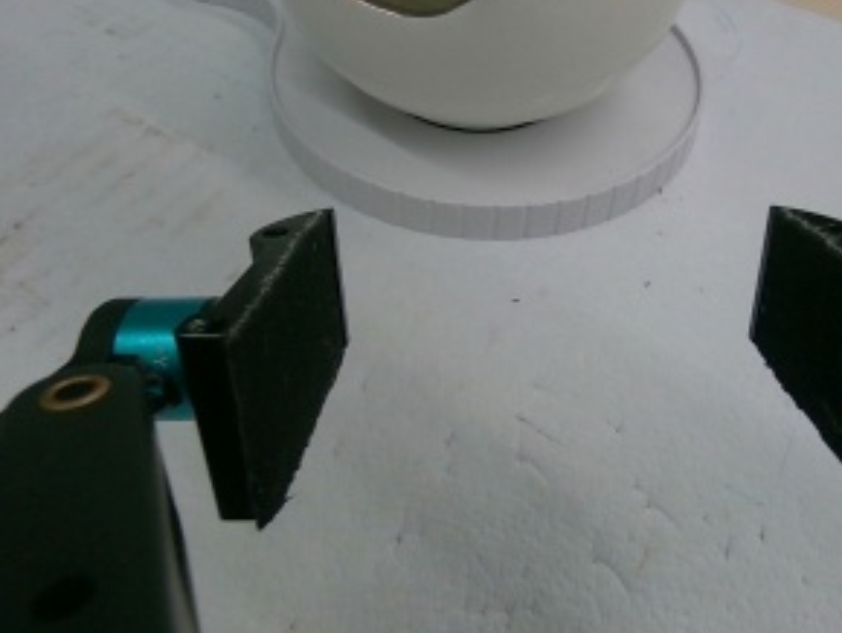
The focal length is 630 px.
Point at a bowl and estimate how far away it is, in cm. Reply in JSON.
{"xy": [495, 36], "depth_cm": 16.0}
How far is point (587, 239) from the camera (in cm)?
20.8
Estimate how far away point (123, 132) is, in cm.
22.8
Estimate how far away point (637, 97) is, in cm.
23.7
